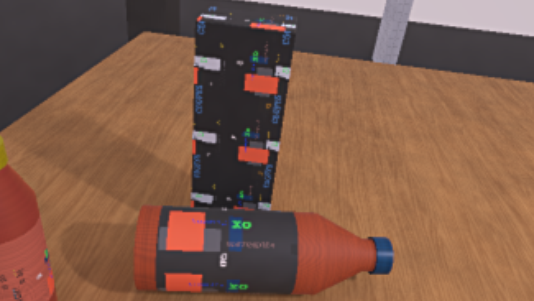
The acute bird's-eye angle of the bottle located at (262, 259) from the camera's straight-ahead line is 82°.
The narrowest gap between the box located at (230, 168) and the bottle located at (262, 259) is 0.4 cm.
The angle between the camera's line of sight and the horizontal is 28°.
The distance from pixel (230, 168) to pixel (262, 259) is 8.0 cm.
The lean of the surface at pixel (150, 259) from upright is 26°.
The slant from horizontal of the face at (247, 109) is 90°.
